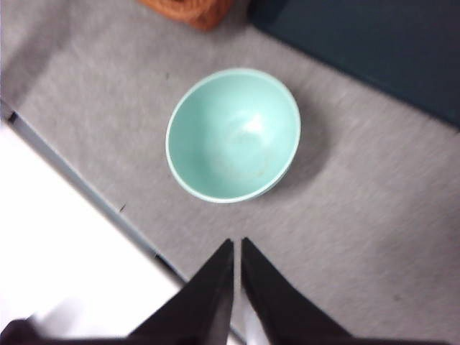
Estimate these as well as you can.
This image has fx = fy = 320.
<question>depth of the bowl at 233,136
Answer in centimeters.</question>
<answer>around 33.2 cm</answer>
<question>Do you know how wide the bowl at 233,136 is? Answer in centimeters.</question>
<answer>around 11.8 cm</answer>
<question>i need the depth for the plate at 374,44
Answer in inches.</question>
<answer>around 12.5 in</answer>
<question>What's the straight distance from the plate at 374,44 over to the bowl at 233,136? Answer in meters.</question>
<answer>around 0.164 m</answer>
